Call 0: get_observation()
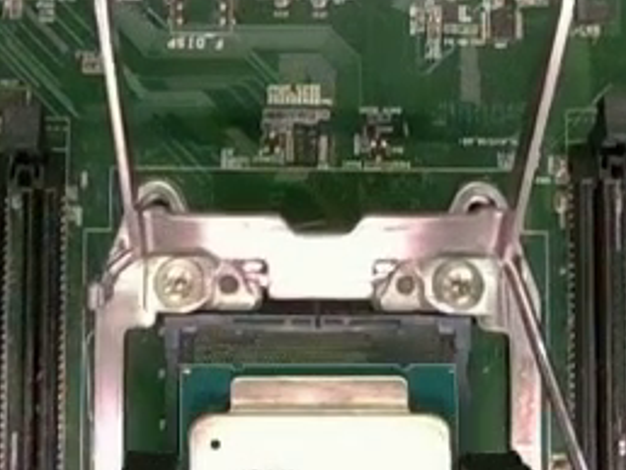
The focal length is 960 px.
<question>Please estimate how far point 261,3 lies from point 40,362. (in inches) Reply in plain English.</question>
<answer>The segment joining point 261,3 and point 40,362 has a length of 2.9 inches.</answer>
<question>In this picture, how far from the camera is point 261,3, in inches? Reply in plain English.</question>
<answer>Point 261,3 appears at a camera distance of 6.5 inches.</answer>
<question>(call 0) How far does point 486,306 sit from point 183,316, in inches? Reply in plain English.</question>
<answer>The distance separating point 183,316 and point 486,306 is roughly 2.0 inches.</answer>
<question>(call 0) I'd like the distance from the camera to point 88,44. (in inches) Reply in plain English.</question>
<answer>Looking through the camera, point 88,44 is about 6.5 inches away.</answer>
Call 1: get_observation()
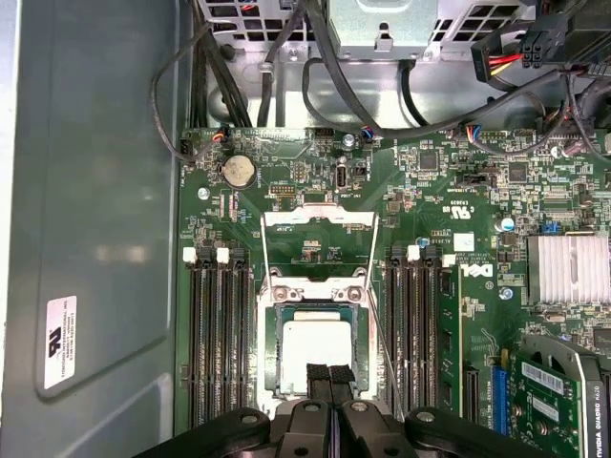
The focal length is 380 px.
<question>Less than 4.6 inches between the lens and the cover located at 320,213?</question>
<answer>No</answer>
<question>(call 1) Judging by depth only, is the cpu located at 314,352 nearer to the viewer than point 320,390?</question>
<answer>No</answer>
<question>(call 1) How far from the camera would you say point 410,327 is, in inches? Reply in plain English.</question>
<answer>Judging by eye, point 410,327 is 9.3 inches from the camera.</answer>
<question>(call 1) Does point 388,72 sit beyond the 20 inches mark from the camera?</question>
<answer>No</answer>
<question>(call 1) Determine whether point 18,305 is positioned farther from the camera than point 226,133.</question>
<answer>No</answer>
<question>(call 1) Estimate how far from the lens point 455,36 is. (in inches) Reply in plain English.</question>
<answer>The distance from the camera to point 455,36 comes out to 9.8 inches.</answer>
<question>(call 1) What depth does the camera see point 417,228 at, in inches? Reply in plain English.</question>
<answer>Seen from the camera, point 417,228 lies at a depth of 9.5 inches.</answer>
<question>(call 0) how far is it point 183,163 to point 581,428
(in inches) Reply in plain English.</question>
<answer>A straight line from point 183,163 to point 581,428 would be 3.2 inches long.</answer>
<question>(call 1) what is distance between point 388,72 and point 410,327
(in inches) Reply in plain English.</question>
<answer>Point 388,72 and point 410,327 are 6.8 inches apart.</answer>
